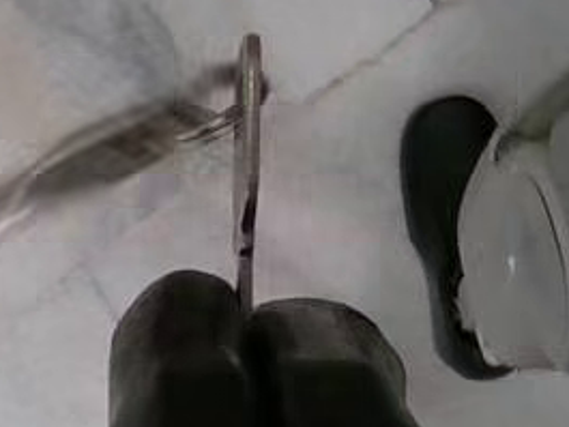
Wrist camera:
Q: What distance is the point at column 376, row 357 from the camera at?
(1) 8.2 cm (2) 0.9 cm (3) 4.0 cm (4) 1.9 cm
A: (1)
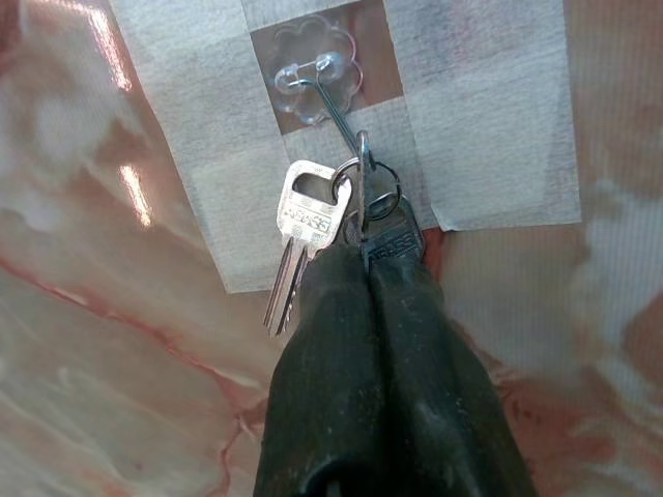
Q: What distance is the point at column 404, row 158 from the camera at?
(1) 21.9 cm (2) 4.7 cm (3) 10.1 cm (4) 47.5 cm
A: (3)
